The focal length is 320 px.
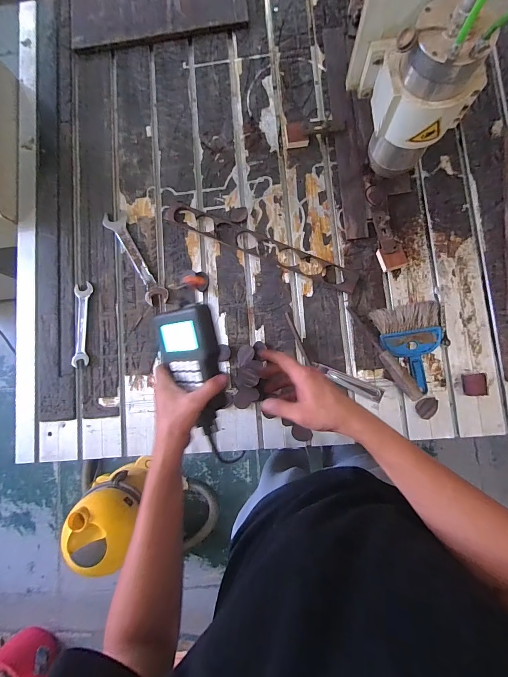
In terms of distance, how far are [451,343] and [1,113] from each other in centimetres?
116.3

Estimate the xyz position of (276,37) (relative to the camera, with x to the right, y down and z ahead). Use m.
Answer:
(0.056, -0.740, 0.785)

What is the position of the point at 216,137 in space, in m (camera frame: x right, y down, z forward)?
(-0.090, -0.480, 0.765)

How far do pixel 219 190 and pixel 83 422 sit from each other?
2.008ft

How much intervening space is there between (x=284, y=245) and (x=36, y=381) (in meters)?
0.651

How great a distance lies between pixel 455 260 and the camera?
2.263 ft

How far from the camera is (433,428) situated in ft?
2.146

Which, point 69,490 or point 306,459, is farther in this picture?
point 69,490

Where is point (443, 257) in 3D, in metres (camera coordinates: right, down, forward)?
(0.410, -0.175, 0.693)

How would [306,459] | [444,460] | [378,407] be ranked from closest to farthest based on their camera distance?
[378,407]
[306,459]
[444,460]

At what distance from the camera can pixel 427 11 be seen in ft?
1.326

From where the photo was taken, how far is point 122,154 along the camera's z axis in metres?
0.780

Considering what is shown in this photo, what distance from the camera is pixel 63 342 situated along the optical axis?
2.410 ft

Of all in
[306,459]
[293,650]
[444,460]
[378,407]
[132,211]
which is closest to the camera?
[293,650]

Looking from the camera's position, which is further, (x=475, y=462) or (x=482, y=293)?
(x=475, y=462)

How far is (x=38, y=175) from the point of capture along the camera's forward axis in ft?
2.619

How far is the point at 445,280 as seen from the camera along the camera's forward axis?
68.8 centimetres

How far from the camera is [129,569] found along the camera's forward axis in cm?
38.9

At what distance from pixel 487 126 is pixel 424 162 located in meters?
0.157

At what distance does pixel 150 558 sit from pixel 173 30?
3.692ft

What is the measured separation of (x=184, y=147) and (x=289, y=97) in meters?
0.279

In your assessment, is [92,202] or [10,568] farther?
[10,568]

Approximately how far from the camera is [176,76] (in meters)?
0.793
